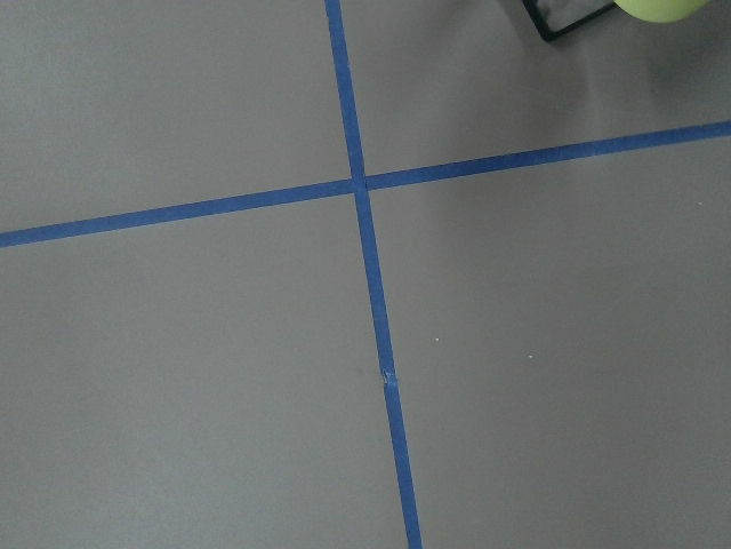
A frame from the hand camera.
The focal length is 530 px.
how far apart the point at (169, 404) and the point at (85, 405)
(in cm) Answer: Just about 6.1 cm.
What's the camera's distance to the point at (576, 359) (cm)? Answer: Somewhere near 37.1 cm.
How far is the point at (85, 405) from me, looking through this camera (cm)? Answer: 37.9 cm.
